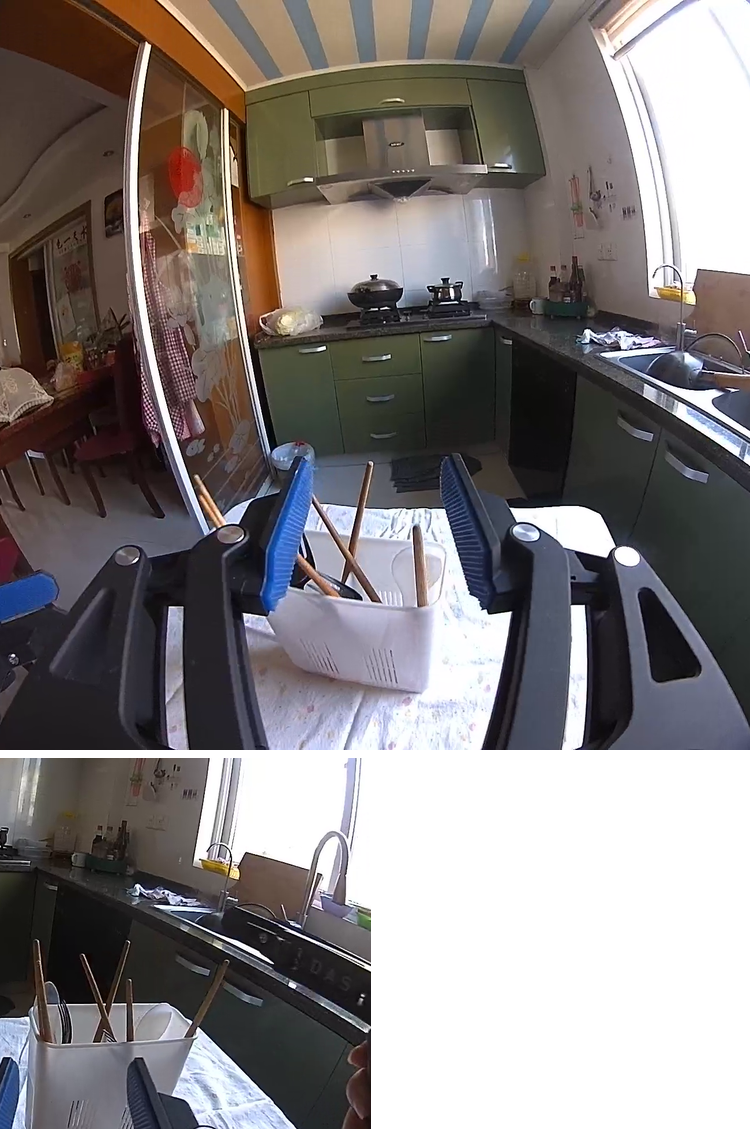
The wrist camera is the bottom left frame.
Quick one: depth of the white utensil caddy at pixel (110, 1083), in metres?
0.280

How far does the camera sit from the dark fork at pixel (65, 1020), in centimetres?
28.9

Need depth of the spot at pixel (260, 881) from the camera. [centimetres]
147.4

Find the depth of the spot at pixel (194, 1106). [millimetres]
448

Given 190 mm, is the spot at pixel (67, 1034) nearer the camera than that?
No

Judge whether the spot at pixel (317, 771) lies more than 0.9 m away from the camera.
Yes

